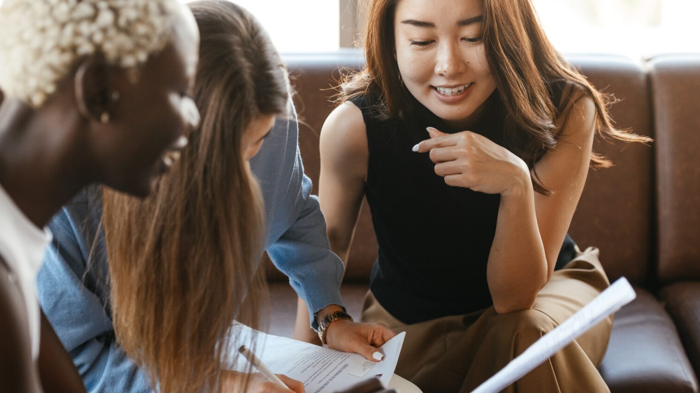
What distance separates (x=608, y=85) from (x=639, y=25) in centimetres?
66

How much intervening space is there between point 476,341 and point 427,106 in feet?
1.61

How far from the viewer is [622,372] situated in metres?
1.69

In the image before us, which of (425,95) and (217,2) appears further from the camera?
(425,95)

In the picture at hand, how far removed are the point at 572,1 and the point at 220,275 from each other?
6.78 ft

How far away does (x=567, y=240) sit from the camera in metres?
1.93

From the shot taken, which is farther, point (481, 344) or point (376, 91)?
point (376, 91)

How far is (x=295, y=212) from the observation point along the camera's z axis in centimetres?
149

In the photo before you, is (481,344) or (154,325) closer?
(154,325)

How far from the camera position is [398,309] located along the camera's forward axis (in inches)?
69.1

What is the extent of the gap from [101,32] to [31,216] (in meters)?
0.18

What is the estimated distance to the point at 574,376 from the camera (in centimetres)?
143

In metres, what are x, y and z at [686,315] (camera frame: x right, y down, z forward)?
(0.83, 0.29, 1.96)

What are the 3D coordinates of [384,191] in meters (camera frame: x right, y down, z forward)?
(0.08, -0.01, 1.77)

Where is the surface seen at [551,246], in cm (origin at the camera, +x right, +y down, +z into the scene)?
(42, 11, 168)

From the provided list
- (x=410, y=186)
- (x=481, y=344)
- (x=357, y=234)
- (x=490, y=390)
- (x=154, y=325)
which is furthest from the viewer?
(x=357, y=234)

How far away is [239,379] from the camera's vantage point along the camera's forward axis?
1169mm

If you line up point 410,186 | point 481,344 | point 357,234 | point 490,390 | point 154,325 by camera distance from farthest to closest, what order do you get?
1. point 357,234
2. point 410,186
3. point 481,344
4. point 154,325
5. point 490,390

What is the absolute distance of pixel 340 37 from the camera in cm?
262

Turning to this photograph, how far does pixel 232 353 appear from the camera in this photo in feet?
3.93

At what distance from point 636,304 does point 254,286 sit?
4.28 ft

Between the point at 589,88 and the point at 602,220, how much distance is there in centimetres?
59

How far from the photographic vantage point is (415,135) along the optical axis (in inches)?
68.2
